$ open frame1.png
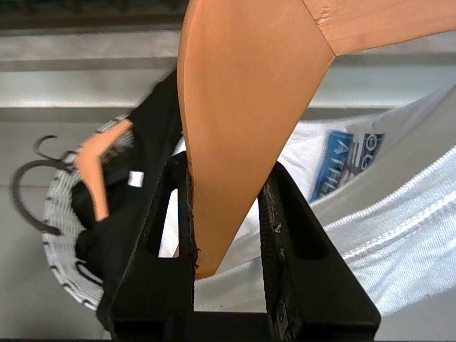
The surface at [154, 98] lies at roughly 56.3 cm from the camera.
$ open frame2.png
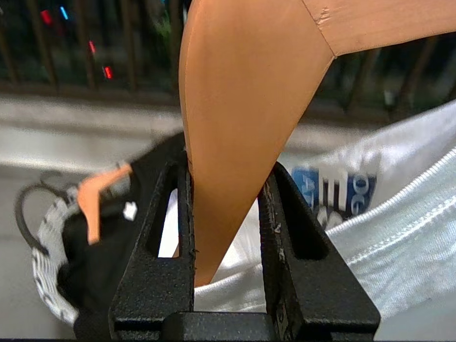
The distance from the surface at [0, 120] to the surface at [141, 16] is 52.8 cm.
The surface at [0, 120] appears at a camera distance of 88.9 cm.
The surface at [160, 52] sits 88.5 cm from the camera.
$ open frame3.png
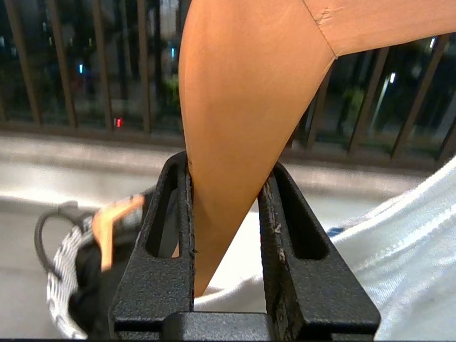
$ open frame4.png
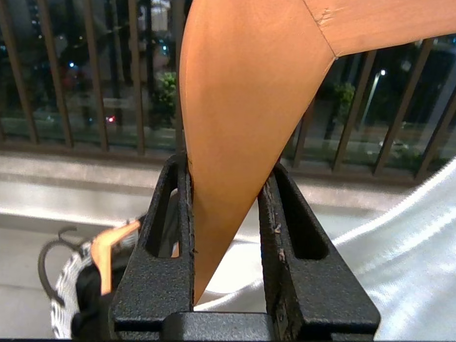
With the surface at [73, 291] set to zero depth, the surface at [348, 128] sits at 32.2 cm.
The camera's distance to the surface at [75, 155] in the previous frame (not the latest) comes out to 96.7 cm.
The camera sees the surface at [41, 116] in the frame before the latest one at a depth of 100.6 cm.
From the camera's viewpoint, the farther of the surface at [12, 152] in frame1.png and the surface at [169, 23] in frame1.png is the surface at [12, 152] in frame1.png.
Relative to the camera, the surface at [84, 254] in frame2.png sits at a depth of 52.2 cm.
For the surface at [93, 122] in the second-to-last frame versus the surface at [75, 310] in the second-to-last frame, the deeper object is the surface at [93, 122] in the second-to-last frame.
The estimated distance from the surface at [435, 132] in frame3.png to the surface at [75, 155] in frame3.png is 108.5 cm.
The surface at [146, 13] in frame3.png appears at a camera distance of 84.0 cm.
